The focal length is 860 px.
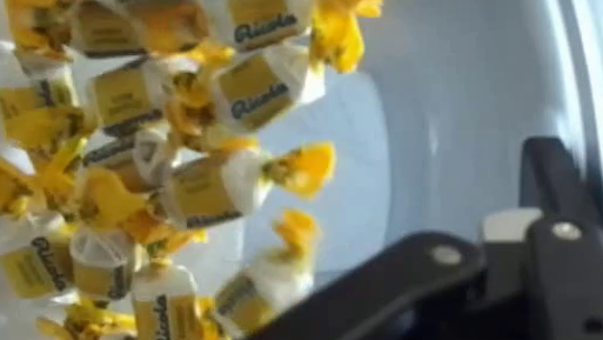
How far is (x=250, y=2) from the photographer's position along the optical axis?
0.618ft

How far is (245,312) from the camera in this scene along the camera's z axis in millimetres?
202

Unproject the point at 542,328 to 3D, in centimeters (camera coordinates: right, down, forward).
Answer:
(2.7, 1.8, 9.6)

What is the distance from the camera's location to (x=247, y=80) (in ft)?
0.620

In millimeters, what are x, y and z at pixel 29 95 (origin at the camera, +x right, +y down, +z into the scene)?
(-59, -17, 201)

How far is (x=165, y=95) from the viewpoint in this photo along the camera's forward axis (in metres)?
0.197

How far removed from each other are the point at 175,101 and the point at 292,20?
32 mm

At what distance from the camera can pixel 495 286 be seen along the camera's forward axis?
0.122 meters

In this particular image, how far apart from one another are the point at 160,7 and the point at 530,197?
3.53 inches

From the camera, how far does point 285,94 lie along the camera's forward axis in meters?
0.188

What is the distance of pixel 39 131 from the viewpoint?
0.663 ft

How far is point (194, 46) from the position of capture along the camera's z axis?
0.639 feet

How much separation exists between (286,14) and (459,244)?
8.1 centimetres

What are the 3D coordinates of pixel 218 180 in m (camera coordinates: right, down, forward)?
(-0.018, 0.002, 0.192)

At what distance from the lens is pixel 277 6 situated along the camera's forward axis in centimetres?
18.7
